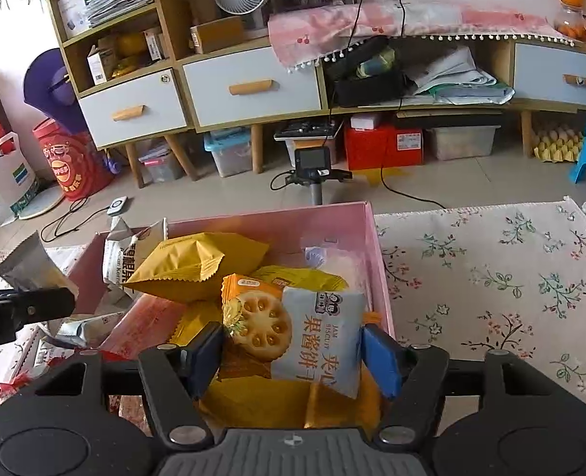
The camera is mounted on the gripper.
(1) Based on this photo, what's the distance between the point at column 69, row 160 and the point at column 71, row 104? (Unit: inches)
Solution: 9.5
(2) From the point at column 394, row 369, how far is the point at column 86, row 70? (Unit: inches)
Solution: 50.3
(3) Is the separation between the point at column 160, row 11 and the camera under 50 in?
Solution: Yes.
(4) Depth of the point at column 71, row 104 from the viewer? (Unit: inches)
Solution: 40.6
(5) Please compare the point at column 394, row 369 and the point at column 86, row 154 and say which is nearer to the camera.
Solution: point at column 394, row 369
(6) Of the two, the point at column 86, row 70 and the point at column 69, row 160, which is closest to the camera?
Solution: point at column 86, row 70
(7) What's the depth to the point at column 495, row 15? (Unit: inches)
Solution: 28.9
